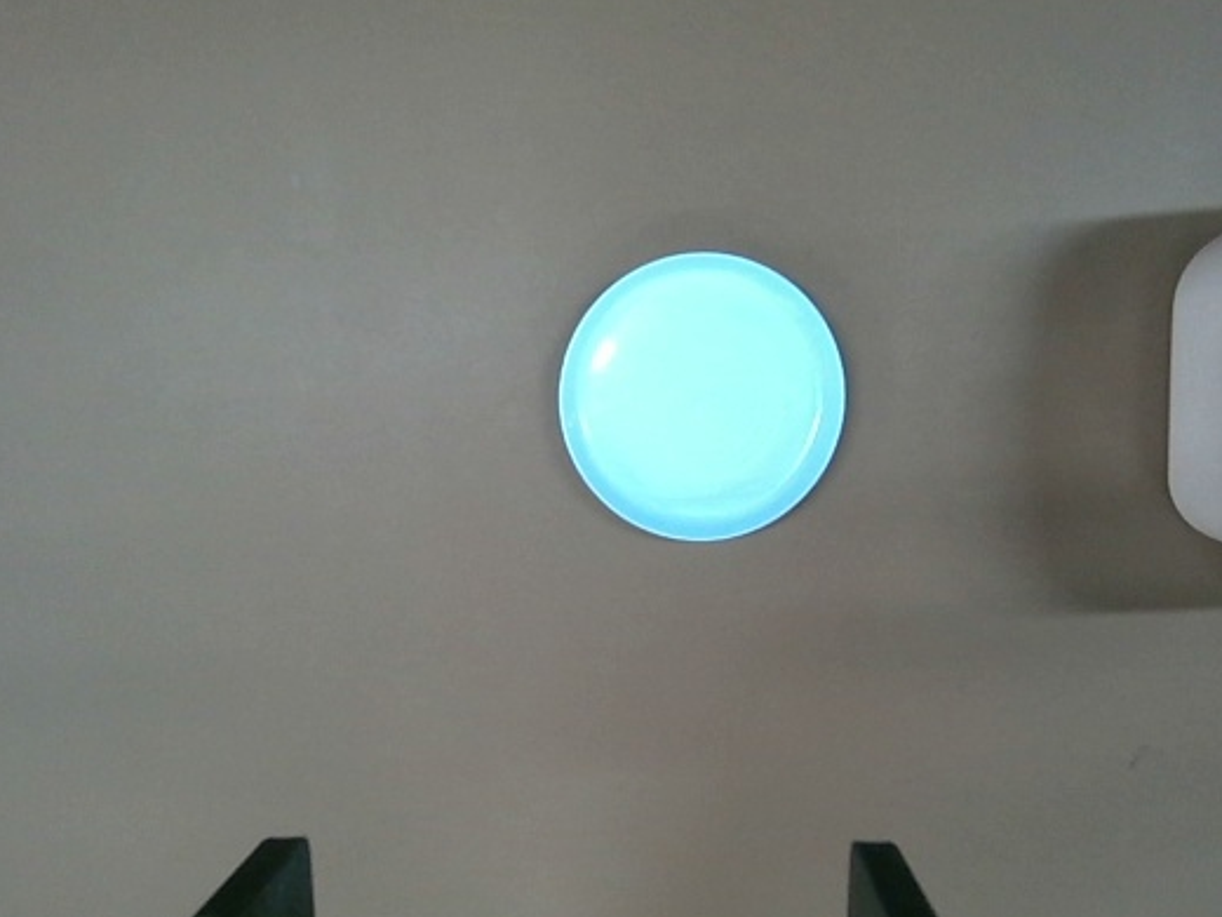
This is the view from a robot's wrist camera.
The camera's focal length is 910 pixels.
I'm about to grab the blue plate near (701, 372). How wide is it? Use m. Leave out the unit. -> 0.18
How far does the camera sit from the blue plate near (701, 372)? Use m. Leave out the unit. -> 0.60
